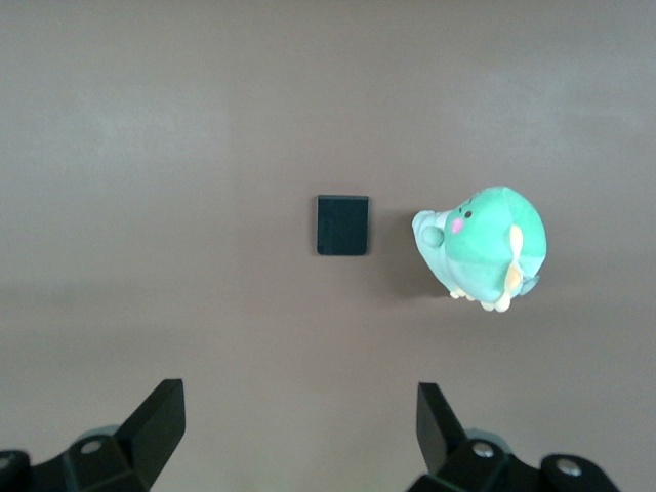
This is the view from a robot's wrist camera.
- the green plush dinosaur less than 170 mm from the end effector fingertips
Return a boolean.
- false
- What's the lateral misalignment of the black phone relative to the jaws? Give it in millimetres.
- 32 mm right
- From the hand camera, give the black phone's vertical offset from the gripper centerline. Give it in millimetres.
- 45 mm up
